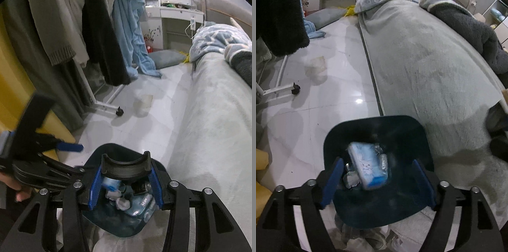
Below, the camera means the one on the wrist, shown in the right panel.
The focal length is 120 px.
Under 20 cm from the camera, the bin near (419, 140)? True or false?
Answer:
false
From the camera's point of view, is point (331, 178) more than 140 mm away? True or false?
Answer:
false
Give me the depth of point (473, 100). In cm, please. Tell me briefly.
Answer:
The estimated depth of point (473, 100) from the camera is 15.8 cm.
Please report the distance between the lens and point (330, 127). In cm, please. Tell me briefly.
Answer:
Point (330, 127) sits 48.3 cm from the camera.
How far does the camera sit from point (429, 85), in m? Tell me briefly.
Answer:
Point (429, 85) sits 0.224 m from the camera.
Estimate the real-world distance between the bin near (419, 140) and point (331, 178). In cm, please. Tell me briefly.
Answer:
The distance separating the bin near (419, 140) and point (331, 178) is roughly 23.9 cm.
